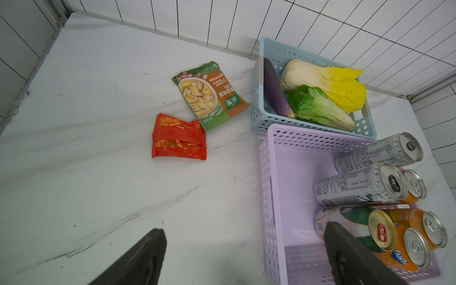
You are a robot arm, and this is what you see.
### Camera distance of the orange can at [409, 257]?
Around 241 millimeters.

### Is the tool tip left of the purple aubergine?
Yes.

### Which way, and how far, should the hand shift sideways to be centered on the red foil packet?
Probably 103 millimeters to the left.

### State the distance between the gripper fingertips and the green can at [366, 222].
It's 254 millimeters.

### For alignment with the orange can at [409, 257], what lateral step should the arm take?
266 millimeters to the right, approximately.

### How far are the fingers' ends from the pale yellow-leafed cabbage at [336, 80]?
Around 429 millimeters, I'd say.

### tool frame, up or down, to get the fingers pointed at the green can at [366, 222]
You'd move down.

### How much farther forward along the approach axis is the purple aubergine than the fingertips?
Close to 303 millimeters.

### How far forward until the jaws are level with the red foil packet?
209 millimeters.

